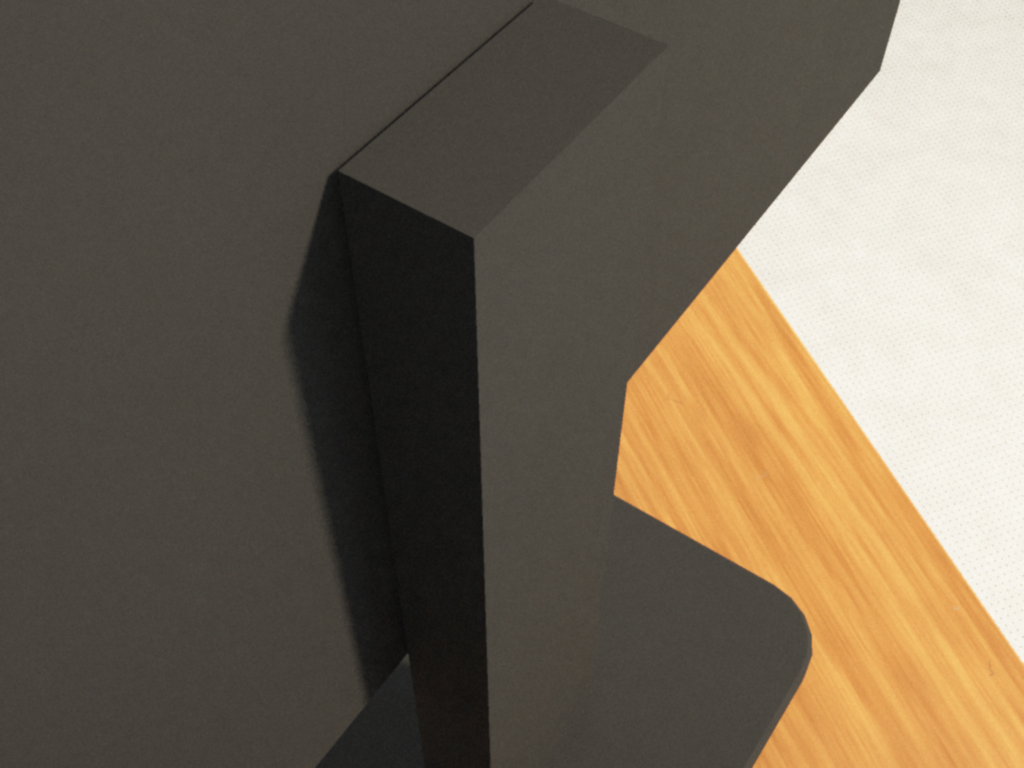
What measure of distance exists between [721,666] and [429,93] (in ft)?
0.936

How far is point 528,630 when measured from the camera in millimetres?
295

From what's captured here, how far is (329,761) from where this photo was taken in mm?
400

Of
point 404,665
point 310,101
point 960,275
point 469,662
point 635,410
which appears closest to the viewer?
point 310,101

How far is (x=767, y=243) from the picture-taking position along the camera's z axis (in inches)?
68.81

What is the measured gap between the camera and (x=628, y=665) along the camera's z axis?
422 millimetres

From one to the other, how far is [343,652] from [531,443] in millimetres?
76

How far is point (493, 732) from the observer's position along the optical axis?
0.312 metres

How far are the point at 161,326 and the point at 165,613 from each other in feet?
0.192

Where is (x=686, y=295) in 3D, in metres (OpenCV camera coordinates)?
(0.054, -0.028, 0.377)

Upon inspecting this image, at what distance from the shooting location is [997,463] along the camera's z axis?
1.507 meters

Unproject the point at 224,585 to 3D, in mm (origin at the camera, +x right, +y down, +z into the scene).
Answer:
(-50, 35, 212)

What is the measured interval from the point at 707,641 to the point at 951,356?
1.302 m

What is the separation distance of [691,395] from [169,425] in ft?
1.168

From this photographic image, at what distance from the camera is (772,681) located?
41.8cm

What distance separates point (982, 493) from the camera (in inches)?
58.24

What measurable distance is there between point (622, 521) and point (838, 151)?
1545 millimetres

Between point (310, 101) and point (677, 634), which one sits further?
point (677, 634)

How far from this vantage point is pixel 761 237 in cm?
175.6

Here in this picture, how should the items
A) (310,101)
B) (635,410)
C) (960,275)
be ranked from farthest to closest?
(960,275) → (635,410) → (310,101)

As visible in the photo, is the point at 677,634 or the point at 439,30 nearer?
the point at 439,30

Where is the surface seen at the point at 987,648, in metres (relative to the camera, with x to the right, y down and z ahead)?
(0.172, 0.096, 0.437)

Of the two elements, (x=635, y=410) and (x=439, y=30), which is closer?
(x=439, y=30)
